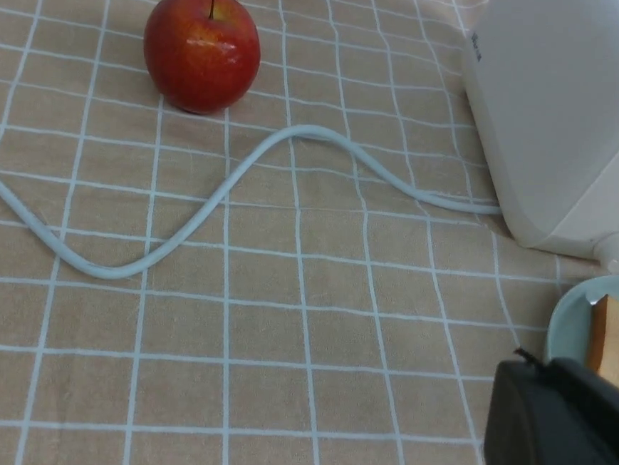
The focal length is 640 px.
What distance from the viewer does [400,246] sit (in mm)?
459

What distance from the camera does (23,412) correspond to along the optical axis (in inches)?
11.79

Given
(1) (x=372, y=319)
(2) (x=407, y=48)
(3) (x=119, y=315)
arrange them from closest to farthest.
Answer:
1. (3) (x=119, y=315)
2. (1) (x=372, y=319)
3. (2) (x=407, y=48)

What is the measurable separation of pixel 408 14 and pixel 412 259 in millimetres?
328

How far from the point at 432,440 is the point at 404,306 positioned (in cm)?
9.0

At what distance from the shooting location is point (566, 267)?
0.49 m

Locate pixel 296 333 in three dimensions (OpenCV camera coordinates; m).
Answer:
(-0.008, 0.060, 0.383)

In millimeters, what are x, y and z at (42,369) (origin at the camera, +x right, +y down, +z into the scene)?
(-132, 68, 315)

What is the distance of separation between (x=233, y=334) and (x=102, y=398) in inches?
3.21

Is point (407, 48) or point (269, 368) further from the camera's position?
point (407, 48)

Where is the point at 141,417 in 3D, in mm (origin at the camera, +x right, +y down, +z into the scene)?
(-84, 92, 318)

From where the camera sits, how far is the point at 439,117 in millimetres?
576

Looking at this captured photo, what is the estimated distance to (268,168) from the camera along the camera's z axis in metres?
0.46

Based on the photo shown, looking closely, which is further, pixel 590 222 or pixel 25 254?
pixel 590 222

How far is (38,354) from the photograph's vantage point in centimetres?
31.9

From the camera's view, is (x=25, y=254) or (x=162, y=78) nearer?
(x=25, y=254)

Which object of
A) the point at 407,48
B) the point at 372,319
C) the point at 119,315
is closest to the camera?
the point at 119,315

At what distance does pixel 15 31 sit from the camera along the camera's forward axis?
0.46 metres

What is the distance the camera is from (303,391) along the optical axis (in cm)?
36.1

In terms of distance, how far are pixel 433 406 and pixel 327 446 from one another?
3.04 inches

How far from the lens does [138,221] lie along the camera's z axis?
15.40 inches

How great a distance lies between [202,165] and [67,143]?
3.46 inches

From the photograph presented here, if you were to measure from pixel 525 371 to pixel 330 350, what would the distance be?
279 millimetres
